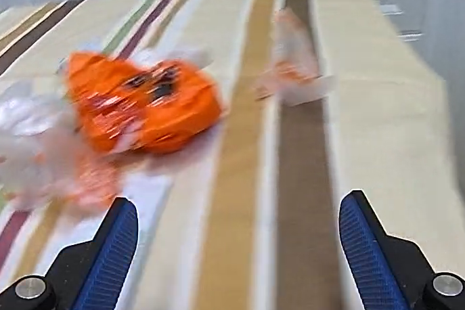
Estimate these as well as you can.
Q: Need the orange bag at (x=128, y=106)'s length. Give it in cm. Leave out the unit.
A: 7.9
